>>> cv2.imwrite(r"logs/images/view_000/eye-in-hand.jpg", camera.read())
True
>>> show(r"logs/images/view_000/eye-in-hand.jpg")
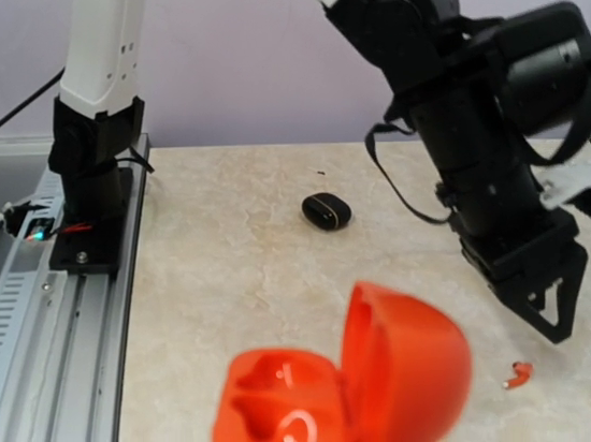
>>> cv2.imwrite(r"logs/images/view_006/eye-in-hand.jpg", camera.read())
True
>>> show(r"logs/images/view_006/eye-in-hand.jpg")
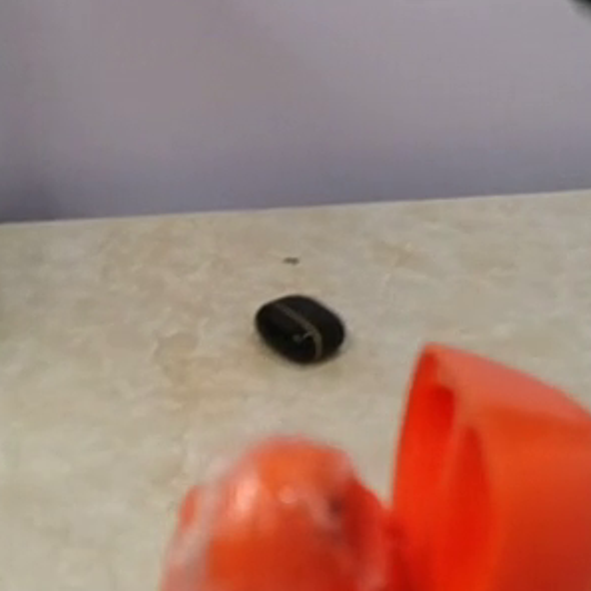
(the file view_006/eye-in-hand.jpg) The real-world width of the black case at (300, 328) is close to 6 cm.
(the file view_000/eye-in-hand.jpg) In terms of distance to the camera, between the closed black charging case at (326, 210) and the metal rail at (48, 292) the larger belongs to the closed black charging case.
